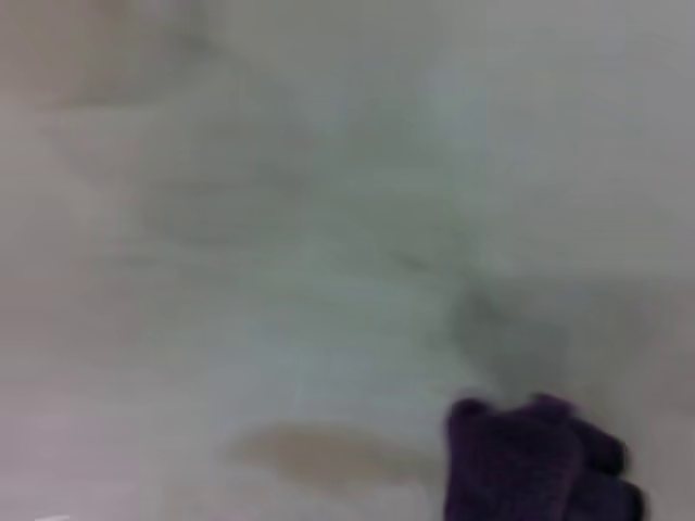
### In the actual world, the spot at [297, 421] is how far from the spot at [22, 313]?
0.097 m.

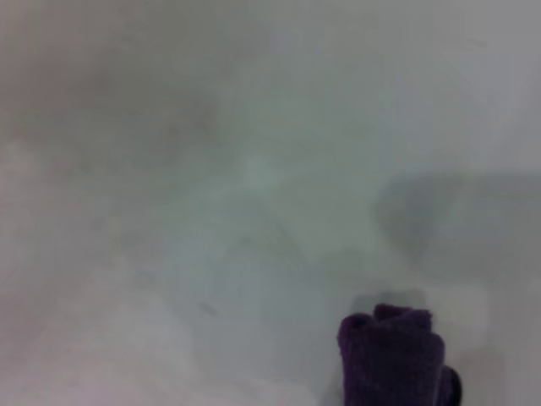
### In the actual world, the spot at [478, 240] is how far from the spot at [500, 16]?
0.129 m.

